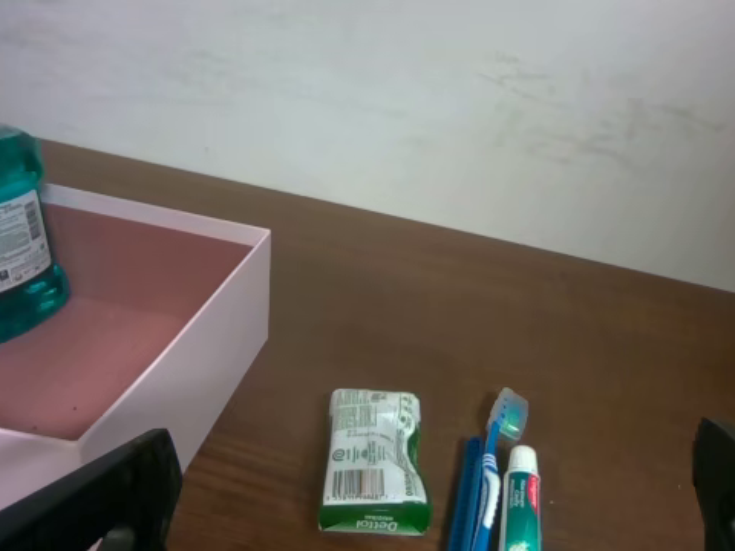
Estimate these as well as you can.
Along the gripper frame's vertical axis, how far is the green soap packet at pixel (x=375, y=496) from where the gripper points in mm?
Jog 129 mm down.
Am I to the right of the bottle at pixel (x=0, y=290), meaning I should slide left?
yes
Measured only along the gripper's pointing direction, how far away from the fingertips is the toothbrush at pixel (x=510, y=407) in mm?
203 mm along the approach axis.
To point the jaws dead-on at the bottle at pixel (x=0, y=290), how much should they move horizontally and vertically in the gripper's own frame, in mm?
To line the gripper up with the bottle at pixel (x=0, y=290) in its own frame, it should move 268 mm left and 69 mm down.
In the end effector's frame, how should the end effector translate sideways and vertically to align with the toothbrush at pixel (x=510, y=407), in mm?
Move the gripper 64 mm right and 156 mm down.
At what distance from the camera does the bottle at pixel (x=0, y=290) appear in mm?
That's 315 mm.
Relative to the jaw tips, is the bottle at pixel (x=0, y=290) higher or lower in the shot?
The bottle at pixel (x=0, y=290) is higher in the shot.
